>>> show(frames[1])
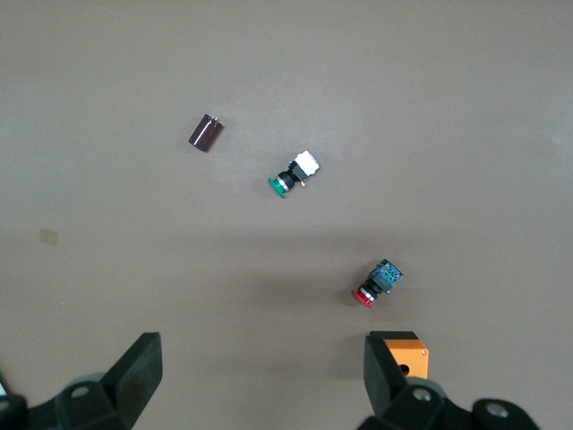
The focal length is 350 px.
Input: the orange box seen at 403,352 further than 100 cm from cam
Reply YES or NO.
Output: NO
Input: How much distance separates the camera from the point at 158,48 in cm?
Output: 53.7 cm
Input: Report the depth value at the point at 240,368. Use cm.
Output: 59.7 cm
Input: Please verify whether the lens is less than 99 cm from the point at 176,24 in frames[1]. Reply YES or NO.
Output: YES
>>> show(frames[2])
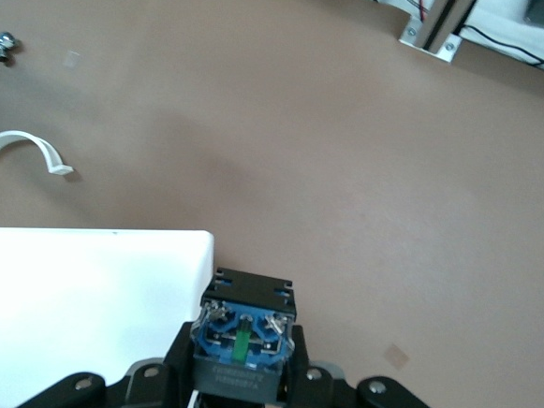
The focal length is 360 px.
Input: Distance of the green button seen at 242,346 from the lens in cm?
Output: 13.5 cm
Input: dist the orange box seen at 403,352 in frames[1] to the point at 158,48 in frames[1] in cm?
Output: 60.7 cm
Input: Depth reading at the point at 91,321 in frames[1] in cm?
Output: 59.1 cm
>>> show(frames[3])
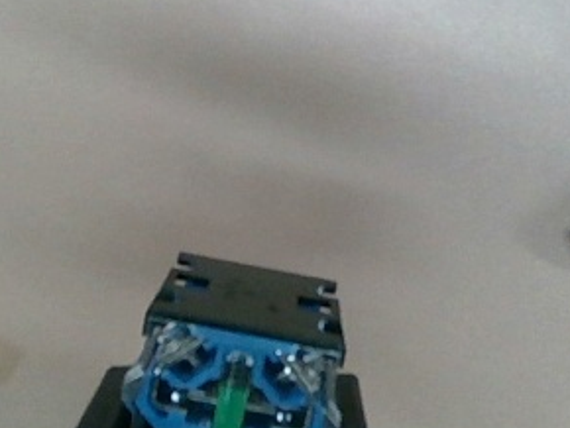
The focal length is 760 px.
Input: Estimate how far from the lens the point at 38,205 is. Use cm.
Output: 36.5 cm
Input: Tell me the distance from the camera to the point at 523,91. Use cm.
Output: 33.4 cm
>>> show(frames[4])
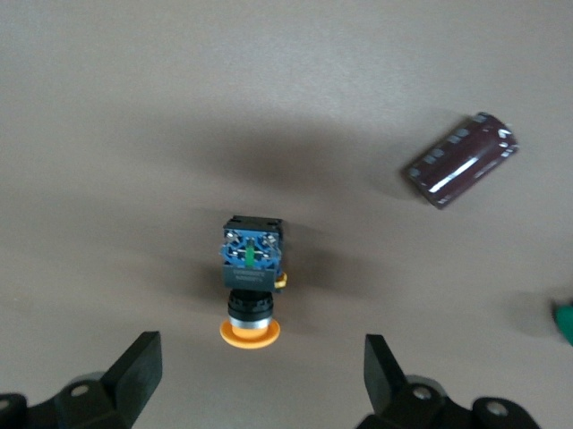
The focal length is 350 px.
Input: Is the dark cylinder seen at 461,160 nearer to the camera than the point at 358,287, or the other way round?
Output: the dark cylinder seen at 461,160
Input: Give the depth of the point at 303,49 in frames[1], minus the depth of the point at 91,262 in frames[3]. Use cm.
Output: 16.2 cm
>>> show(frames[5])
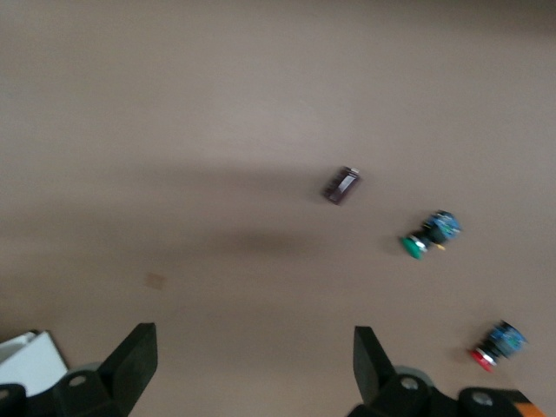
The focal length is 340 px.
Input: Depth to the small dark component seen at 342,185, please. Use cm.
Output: 47.2 cm
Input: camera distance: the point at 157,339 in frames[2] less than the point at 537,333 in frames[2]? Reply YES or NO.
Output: YES
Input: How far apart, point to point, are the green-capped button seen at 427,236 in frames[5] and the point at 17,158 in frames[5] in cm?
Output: 60.7 cm
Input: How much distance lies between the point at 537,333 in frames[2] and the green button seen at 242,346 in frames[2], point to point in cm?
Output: 51.3 cm
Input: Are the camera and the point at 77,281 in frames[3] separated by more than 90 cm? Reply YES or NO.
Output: NO
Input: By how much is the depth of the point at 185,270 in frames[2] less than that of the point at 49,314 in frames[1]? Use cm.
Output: 25.7 cm
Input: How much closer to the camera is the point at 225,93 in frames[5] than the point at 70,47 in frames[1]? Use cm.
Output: 7.0 cm
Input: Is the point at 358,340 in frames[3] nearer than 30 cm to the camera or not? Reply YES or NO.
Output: NO
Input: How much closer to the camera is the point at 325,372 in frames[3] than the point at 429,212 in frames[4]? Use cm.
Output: 7.5 cm
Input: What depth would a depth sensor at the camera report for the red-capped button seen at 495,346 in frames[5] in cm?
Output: 52.4 cm
